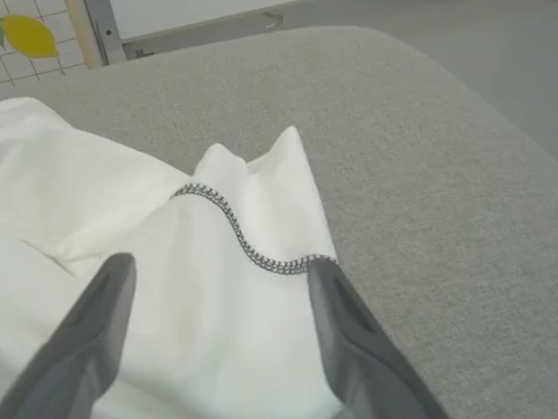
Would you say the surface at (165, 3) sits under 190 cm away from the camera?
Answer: yes
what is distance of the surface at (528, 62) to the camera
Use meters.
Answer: approximately 1.054 m
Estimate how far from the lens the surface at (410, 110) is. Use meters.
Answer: approximately 0.336 m
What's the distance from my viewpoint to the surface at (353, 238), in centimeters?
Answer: approximately 24.7 cm
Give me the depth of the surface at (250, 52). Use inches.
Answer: approximately 15.2 in
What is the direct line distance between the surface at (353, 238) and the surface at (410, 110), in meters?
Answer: approximately 0.135 m
